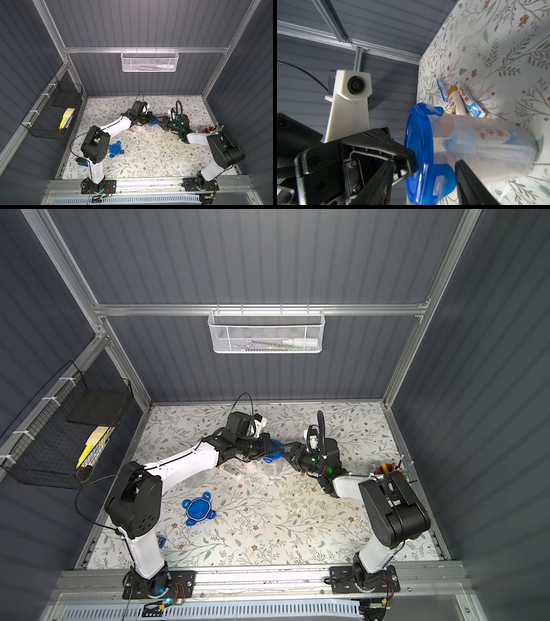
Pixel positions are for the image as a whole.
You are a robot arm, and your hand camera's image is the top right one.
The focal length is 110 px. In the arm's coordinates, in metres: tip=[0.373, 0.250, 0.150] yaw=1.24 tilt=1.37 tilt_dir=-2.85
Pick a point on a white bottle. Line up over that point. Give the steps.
White bottle: at (455, 103)
Going straight down, the gripper lands at: (445, 166)
Gap right in the image ≈ -0.104 m (measured in the arm's xy plane; from this camera angle, the point appears right of the landing spot)
Gap up in the image ≈ 0.118 m
Image right, in the arm's axes = (cos(yaw), sin(yaw)) = (cos(1.24), sin(1.24)) = (0.325, 0.946)
Image up, in the arm's axes = (-sin(yaw), cos(yaw)) = (-0.946, 0.325)
Move = gap right × image right + gap up × image up = -0.104 × (0.325, 0.946) + 0.118 × (-0.946, 0.325) = (-0.145, -0.060) m
Goal = tip + move = (0.373, 0.250) + (-0.145, -0.060) = (0.228, 0.190) m
Length of the move = √((-0.145)² + (-0.060)²) = 0.157 m
Lined up before moving (within 0.02 m)? 0.157 ≥ 0.02, so no
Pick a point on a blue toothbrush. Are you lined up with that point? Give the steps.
Blue toothbrush: at (441, 89)
Going straight down, the gripper lands at: (445, 166)
Gap right in the image ≈ -0.177 m
Gap up in the image ≈ 0.196 m
Image right, in the arm's axes = (cos(yaw), sin(yaw)) = (cos(1.24), sin(1.24)) = (0.325, 0.946)
Image up, in the arm's axes = (-sin(yaw), cos(yaw)) = (-0.946, 0.325)
Move = gap right × image right + gap up × image up = -0.177 × (0.325, 0.946) + 0.196 × (-0.946, 0.325) = (-0.243, -0.104) m
Goal = tip + move = (0.373, 0.250) + (-0.243, -0.104) = (0.130, 0.146) m
Length of the move = √((-0.243)² + (-0.104)²) = 0.264 m
Lined up (within 0.02 m)? 0.264 ≥ 0.02, so no
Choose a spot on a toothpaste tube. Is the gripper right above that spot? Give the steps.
Toothpaste tube: at (470, 105)
Going straight down, the gripper lands at: (445, 166)
Gap right in the image ≈ -0.070 m (measured in the arm's xy plane; from this camera angle, the point appears right of the landing spot)
Gap up in the image ≈ 0.101 m
Image right, in the arm's axes = (cos(yaw), sin(yaw)) = (cos(1.24), sin(1.24)) = (0.325, 0.946)
Image up, in the arm's axes = (-sin(yaw), cos(yaw)) = (-0.946, 0.325)
Move = gap right × image right + gap up × image up = -0.070 × (0.325, 0.946) + 0.101 × (-0.946, 0.325) = (-0.118, -0.033) m
Goal = tip + move = (0.373, 0.250) + (-0.118, -0.033) = (0.255, 0.217) m
Length of the move = √((-0.118)² + (-0.033)²) = 0.123 m
Lined up (within 0.02 m)? 0.123 ≥ 0.02, so no
